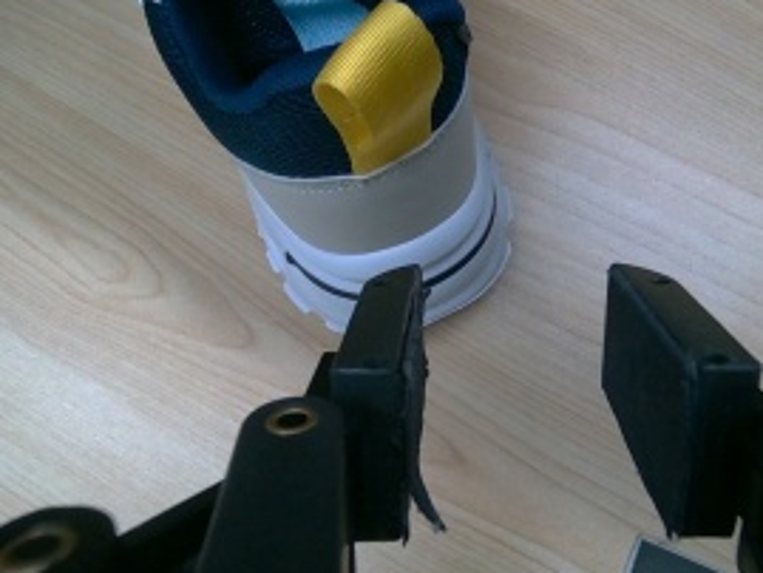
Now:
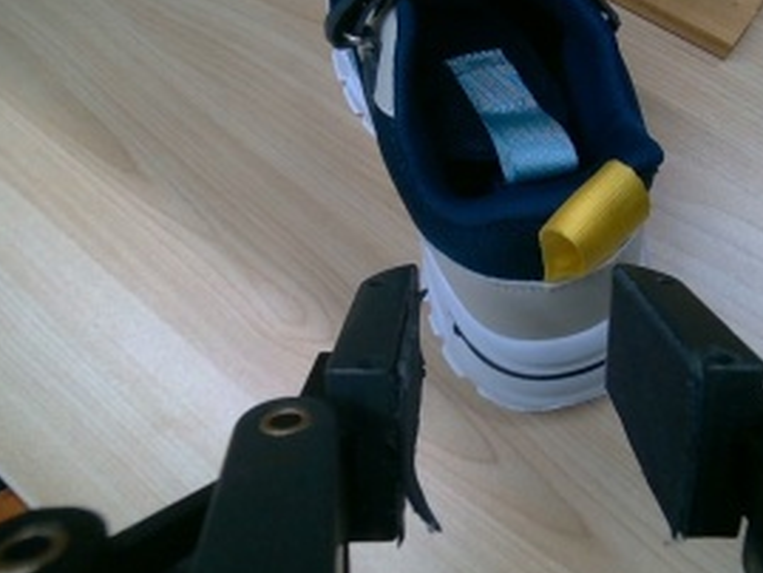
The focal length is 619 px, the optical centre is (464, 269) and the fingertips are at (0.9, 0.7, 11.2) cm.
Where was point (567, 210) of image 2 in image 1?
[337, 59]
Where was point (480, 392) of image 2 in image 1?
[329, 326]
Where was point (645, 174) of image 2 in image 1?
[438, 28]
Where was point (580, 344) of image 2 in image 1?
[421, 250]
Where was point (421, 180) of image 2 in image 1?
[202, 74]
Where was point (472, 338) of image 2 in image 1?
[306, 264]
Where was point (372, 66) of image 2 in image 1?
out of view
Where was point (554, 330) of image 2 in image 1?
[387, 237]
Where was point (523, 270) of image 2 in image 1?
[327, 162]
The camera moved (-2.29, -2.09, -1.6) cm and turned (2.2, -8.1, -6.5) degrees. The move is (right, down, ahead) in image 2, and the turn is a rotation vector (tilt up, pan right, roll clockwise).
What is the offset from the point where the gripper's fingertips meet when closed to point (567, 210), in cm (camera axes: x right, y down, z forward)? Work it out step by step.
In image 1: (337, 59)
Lens distortion: small
Corrected for the turn = (337, 59) rotated by (-2.2, 8.1, 6.5) degrees = (449, 81)
Disparity in y = 81 - 210 = -129 px
Pixels from centre = 81 - 269 = -188 px
Depth = (focal length × move down - pixels from centre × move ahead) / disparity = (619 × (-2.09) - (-188) × (-1.6)) / (-129) = (-1293.71 - 300.8) / (-129) = -1594.51 / (-129) = 12.4 cm
Right of the camera = (x - centre x) × depth / focal length = (567 - 464) × 12.4 / 619 = 2.1 cm
Down from the camera = (y - centre y) × depth / focal length = (210 - 269) × 12.4 / 619 = -1.2 cm
Offset = (right, down, depth) - fingertips = (2.1, -1.2, 12.4) - (0.9, 0.7, 11.2) = (1.2, -1.9, 1.2) cm
Between the fingers? no
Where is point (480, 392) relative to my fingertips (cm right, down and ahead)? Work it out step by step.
In image 1: (329, 326)
Lens distortion: small
Corrected for the turn = (329, 326) rotated by (-2.2, 8.1, 6.5) degrees = (411, 338)
Disparity in x = 411 - 480 = -69 px
Pixels from centre = 411 - 464 = -53 px
Depth = (focal length × move right - pixels from centre × move ahead) / disparity = (619 × (-2.29) - (-53) × (-1.6)) / (-69) = (-1417.51 - 84.8) / (-69) = -1502.31 / (-69) = 21.8 cm
Right of the camera = (x - centre x) × depth / focal length = (480 - 464) × 21.8 / 619 = 0.6 cm
Down from the camera = (y - centre y) × depth / focal length = (392 - 269) × 21.8 / 619 = 4.3 cm
Offset = (right, down, depth) - fingertips = (0.6, 4.3, 21.8) - (0.9, 0.7, 11.2) = (-0.3, 3.6, 10.6) cm
Between the fingers? no
